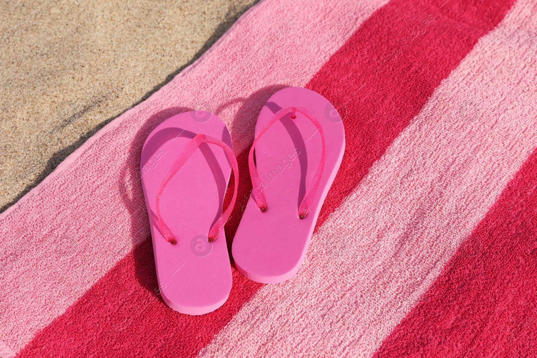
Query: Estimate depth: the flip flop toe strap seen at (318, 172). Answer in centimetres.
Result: 61.6
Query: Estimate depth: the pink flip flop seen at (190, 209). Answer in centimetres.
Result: 60.5
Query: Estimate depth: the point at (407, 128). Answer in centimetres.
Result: 65.2
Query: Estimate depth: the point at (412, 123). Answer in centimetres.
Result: 65.4
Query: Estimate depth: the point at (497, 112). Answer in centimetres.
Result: 65.7
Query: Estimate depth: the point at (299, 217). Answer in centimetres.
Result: 59.7
